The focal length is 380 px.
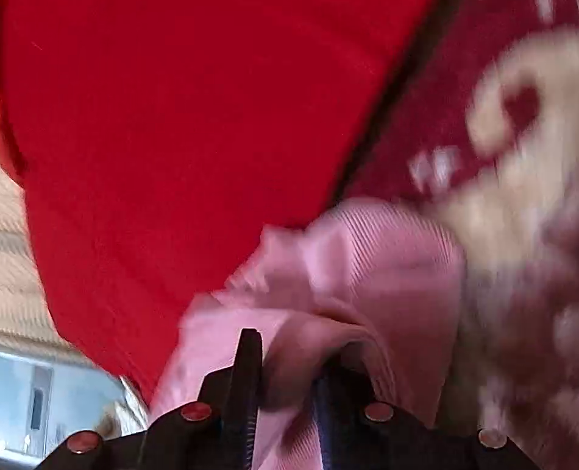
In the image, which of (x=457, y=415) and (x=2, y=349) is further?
(x=2, y=349)

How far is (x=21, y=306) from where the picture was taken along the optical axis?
3.369 ft

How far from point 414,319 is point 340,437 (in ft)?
0.20

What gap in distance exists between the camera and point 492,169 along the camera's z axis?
0.412 ft

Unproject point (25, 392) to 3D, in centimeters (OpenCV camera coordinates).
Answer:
(-106.5, 63.9, 113.4)

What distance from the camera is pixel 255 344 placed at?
106 millimetres

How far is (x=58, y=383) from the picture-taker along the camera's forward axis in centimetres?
121.4

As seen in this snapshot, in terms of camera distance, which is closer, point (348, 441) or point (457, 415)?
point (348, 441)

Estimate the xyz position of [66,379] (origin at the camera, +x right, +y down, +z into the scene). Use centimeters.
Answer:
(-89.8, 58.7, 123.7)

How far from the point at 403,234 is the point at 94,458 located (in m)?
0.12

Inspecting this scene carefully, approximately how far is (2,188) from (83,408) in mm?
962

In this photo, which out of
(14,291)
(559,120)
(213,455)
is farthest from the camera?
(14,291)

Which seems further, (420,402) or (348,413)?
(420,402)

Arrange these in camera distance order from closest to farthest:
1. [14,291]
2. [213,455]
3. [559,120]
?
[213,455], [559,120], [14,291]

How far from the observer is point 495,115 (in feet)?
0.41

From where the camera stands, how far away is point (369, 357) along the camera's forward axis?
0.328ft

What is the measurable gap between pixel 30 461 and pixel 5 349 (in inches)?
18.82

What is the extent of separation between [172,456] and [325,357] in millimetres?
51

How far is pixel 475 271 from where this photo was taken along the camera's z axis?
0.421 feet

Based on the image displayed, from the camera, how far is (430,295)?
0.13 m

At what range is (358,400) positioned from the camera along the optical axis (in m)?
0.09

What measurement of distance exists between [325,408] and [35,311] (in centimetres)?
132.2

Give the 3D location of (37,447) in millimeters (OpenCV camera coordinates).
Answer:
(-995, 845, 1053)
